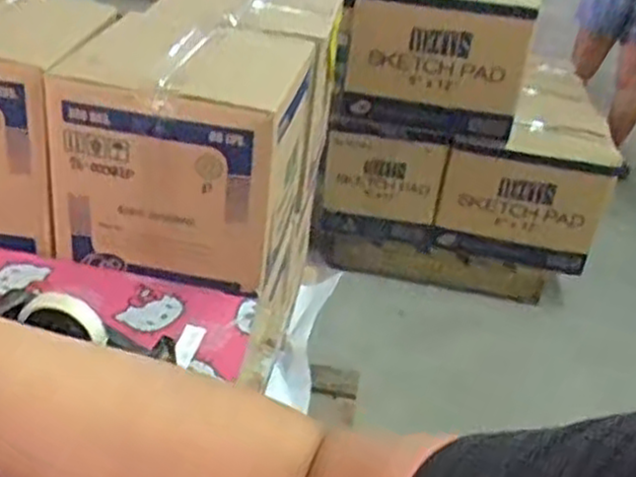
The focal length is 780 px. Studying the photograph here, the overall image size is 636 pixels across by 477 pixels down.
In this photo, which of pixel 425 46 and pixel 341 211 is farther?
pixel 341 211

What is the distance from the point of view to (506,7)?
2004 millimetres

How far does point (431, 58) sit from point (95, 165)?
1180 millimetres

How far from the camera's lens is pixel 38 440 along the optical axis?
12.93 inches

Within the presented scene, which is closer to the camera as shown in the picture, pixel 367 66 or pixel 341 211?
pixel 367 66

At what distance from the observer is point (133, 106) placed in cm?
90.0

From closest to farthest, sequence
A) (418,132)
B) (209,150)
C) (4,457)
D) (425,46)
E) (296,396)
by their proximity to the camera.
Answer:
(4,457)
(209,150)
(296,396)
(425,46)
(418,132)

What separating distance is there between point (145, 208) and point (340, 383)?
0.914m

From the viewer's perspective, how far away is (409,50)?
187.4 cm

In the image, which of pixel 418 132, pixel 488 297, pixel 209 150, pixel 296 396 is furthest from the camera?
pixel 488 297

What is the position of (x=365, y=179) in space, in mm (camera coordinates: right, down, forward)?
(128, -158, 2126)

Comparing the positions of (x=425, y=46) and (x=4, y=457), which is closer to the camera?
(x=4, y=457)

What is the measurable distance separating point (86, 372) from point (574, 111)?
2.260 metres

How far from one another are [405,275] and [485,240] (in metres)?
0.252

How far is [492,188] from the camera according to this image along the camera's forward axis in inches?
84.75

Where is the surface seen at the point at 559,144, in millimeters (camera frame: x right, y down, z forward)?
(669, -260, 2199)

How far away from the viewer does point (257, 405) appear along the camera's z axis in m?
0.366

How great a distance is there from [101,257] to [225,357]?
23.0 centimetres

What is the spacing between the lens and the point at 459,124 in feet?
6.899

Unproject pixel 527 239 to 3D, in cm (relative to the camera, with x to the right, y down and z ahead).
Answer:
(59.8, 0.5, 225.2)

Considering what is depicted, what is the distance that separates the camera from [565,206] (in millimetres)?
2244

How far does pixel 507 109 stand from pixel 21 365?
1.973m

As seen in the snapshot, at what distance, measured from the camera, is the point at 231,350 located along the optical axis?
914mm
